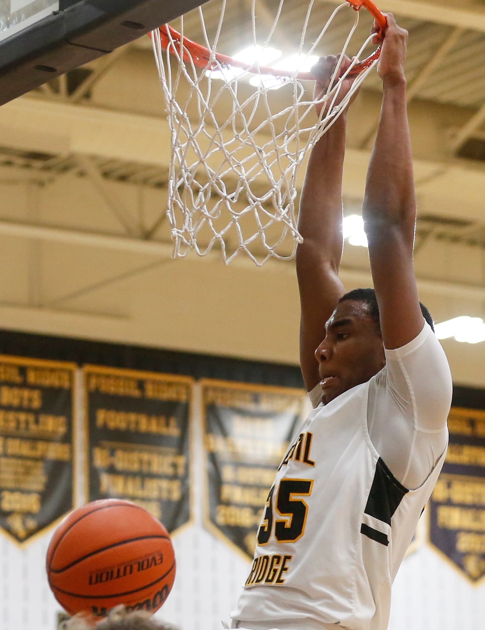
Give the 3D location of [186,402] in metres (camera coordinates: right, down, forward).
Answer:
(-0.48, 0.75, 16.38)

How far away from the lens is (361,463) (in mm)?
4609

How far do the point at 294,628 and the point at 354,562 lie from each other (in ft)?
0.71

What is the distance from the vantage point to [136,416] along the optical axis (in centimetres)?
1599

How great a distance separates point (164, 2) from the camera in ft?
13.9

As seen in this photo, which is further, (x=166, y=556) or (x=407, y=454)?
(x=166, y=556)

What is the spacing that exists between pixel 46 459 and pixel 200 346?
2277 mm

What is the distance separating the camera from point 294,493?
186 inches

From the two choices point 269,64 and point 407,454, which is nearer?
point 407,454

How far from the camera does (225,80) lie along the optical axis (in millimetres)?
5777

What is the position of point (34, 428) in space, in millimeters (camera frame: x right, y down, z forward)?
(-1674, 918, 15350)

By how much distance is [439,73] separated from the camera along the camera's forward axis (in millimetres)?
13529

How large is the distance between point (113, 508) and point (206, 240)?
860cm

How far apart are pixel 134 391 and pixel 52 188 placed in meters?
1.89

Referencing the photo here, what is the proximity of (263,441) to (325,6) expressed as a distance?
5.70 meters

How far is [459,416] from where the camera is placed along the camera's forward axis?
1812cm

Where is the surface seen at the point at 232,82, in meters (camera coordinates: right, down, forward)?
(-0.03, -0.71, 5.85)

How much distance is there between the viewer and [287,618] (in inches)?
174

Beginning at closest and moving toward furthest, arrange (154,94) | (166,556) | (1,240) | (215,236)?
(215,236) → (166,556) → (154,94) → (1,240)

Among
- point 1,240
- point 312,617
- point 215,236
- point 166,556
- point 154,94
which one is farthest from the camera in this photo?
point 1,240

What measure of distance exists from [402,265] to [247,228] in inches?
449

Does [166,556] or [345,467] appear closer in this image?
[345,467]

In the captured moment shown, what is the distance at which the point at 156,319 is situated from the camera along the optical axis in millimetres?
16852
